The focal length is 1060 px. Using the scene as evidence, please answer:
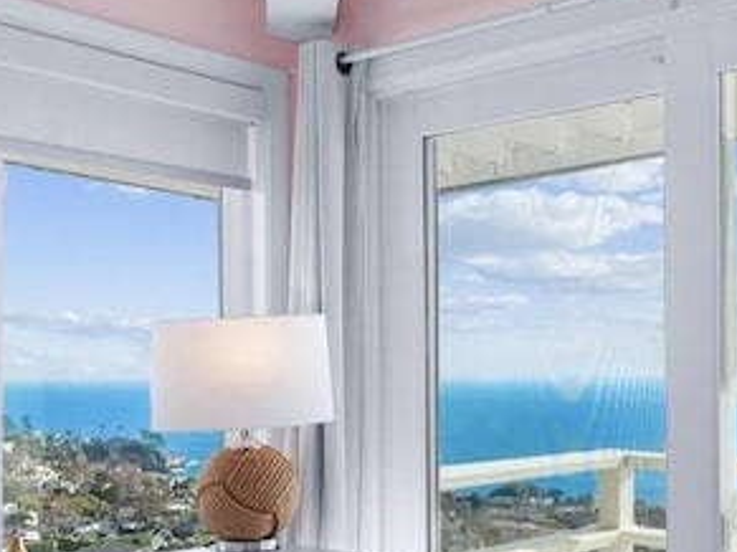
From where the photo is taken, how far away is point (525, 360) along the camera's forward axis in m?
2.73

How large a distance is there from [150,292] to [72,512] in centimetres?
63

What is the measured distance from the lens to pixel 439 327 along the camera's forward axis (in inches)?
115

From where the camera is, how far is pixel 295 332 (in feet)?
7.95

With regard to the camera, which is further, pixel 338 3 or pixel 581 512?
pixel 338 3

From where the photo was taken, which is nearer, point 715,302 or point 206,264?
point 715,302

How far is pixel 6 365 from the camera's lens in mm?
2582

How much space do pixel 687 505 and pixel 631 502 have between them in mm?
190

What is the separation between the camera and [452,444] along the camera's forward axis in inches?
113

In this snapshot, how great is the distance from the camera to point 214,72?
2.98 meters

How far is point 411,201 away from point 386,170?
128mm

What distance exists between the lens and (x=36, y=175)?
269cm

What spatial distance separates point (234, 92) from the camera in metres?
3.01

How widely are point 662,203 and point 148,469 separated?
4.98ft

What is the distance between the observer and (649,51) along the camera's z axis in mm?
2521

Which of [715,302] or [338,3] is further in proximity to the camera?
[338,3]

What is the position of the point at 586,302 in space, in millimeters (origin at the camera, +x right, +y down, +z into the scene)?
(541, 69, 2627)

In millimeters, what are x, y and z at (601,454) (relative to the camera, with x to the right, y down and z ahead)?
(574, 440, 2568)

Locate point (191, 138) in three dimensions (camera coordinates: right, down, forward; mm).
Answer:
(-484, -372, 2941)

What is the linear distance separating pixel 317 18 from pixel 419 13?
29 centimetres

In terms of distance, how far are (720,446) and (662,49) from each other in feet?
3.01
